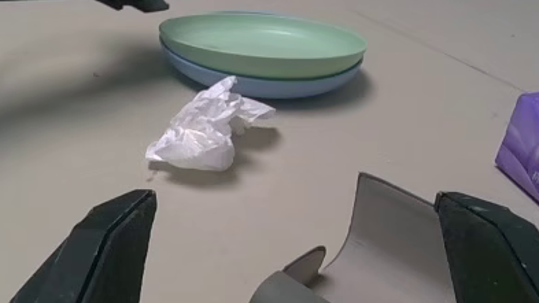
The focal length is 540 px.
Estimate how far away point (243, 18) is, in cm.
57.3
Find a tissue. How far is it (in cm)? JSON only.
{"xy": [196, 141], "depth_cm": 33.4}
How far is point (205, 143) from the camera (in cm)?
33.3
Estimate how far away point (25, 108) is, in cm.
39.7
